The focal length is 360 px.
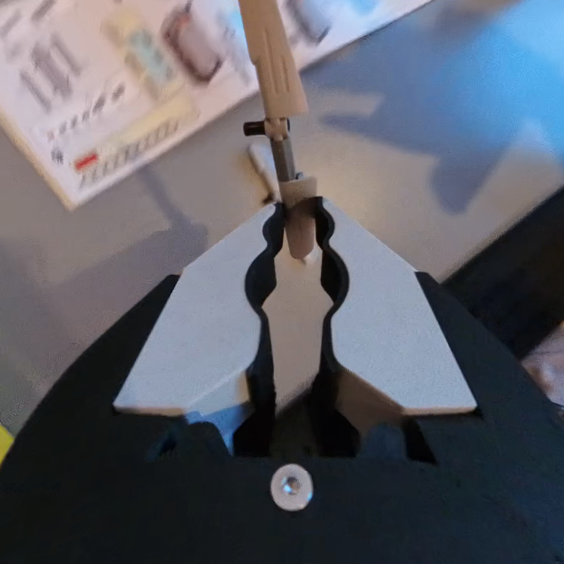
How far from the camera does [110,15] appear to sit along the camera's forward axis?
0.22 m

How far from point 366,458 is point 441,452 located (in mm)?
13

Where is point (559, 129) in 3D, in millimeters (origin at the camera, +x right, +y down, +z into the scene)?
(275, -151, 322)

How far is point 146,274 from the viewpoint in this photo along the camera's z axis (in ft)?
0.84

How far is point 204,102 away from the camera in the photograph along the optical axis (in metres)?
0.24

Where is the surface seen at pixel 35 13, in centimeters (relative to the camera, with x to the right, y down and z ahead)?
(-15.6, -17.1, 21.6)

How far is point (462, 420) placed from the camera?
0.06 metres

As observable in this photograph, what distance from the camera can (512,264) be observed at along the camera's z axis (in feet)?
1.00

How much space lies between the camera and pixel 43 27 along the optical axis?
8.60 inches

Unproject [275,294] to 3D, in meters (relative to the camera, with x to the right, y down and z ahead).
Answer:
(-0.003, 0.007, 0.280)

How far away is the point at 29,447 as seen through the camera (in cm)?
6.6

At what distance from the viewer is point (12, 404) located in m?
0.25

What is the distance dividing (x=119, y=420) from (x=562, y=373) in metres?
0.37

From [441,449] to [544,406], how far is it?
2.2 cm

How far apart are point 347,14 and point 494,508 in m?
0.32

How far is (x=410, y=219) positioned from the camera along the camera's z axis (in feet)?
0.98
